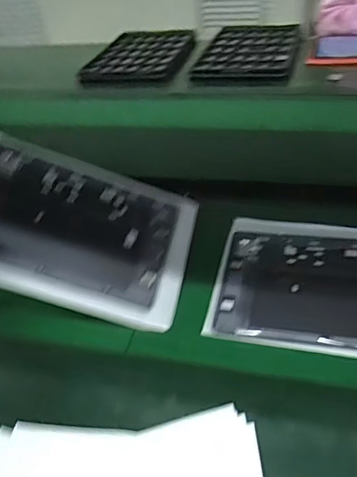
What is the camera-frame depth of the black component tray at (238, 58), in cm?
117.7
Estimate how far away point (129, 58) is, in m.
1.232
